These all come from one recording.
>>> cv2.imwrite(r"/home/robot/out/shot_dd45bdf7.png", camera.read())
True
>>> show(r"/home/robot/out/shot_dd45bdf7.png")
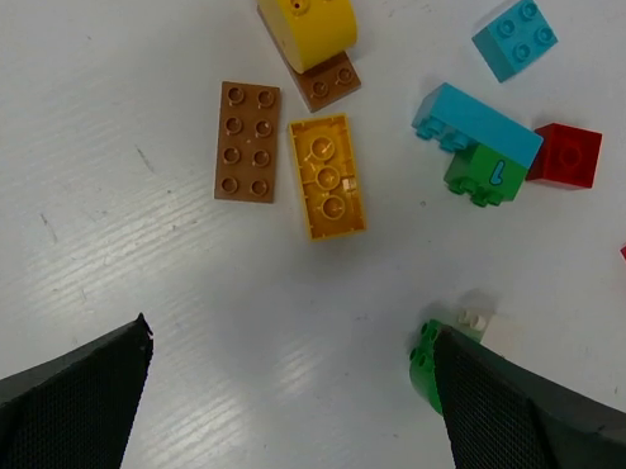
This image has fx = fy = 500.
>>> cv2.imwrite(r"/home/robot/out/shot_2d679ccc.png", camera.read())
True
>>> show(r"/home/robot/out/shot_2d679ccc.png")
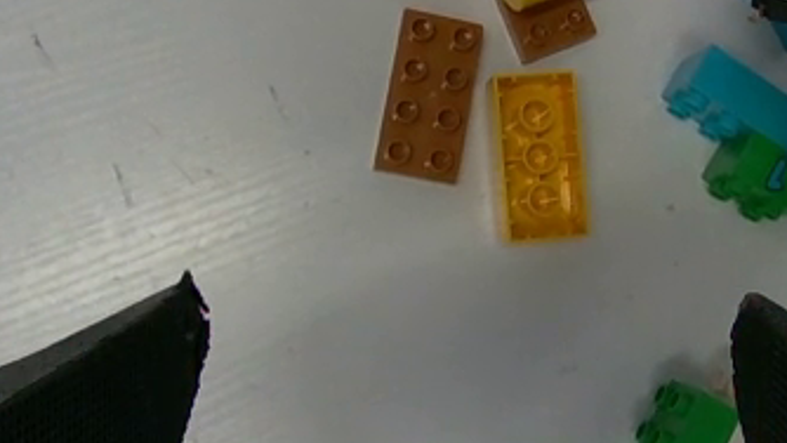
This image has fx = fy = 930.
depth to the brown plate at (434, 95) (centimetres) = 35.4
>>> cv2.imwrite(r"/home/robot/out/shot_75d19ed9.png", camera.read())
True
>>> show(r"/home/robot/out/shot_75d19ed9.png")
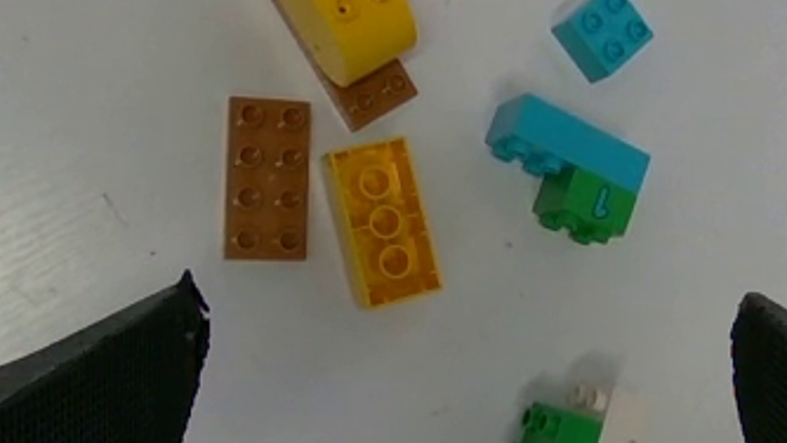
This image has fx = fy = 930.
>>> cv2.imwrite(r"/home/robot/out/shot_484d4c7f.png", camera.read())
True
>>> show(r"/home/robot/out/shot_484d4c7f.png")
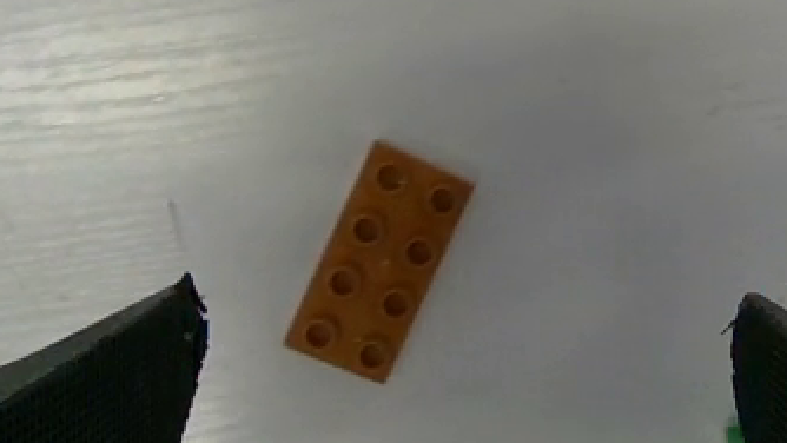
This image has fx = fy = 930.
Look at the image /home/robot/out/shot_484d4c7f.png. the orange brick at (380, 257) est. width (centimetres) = 3.2
